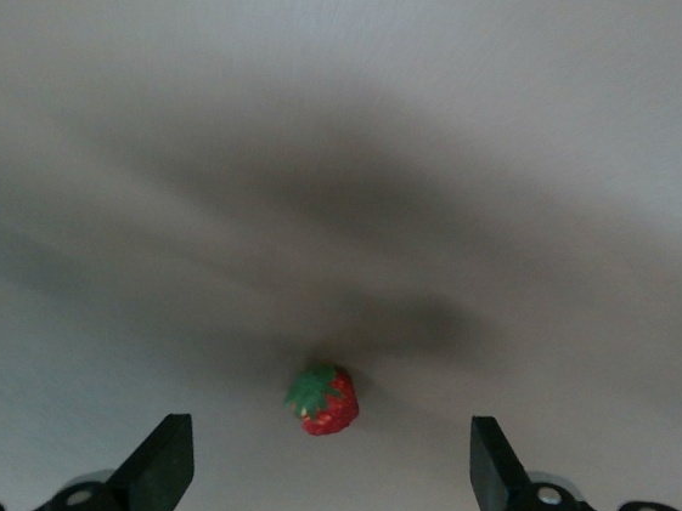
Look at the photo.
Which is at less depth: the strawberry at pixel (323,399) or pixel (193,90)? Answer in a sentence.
Pixel (193,90) is nearer the lens.
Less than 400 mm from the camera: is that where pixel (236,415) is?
Yes.
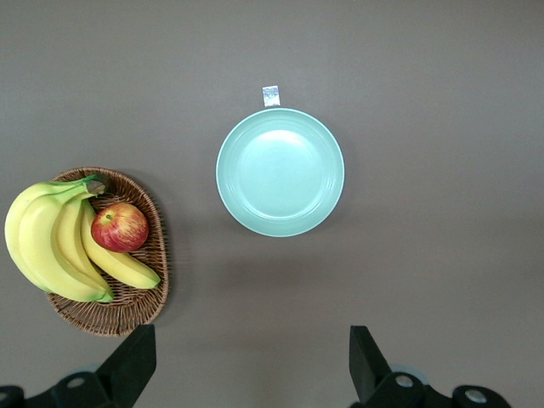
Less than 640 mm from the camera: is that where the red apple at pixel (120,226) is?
Yes.
